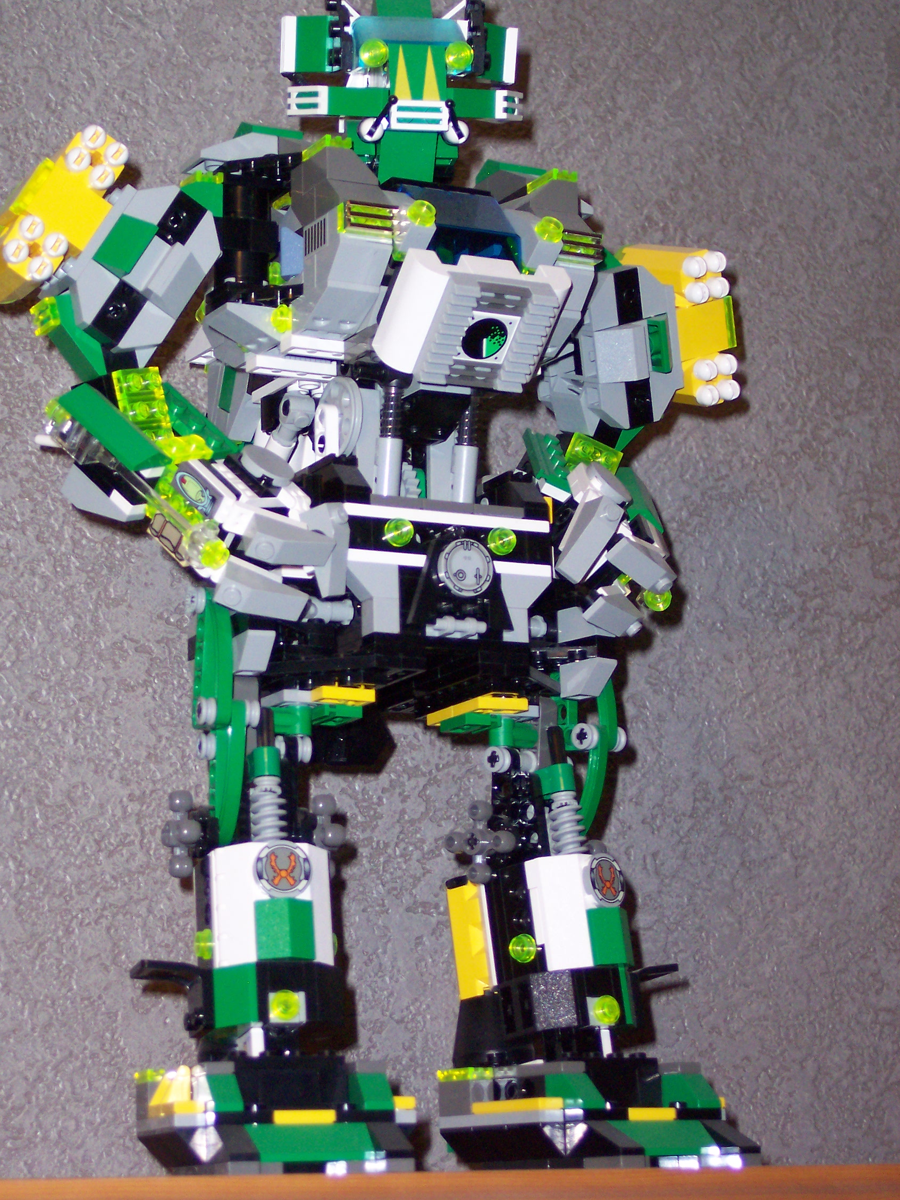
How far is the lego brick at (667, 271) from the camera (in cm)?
93.3
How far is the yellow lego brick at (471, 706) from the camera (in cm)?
86.5
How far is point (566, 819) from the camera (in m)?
0.868
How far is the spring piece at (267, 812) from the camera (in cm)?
83.4
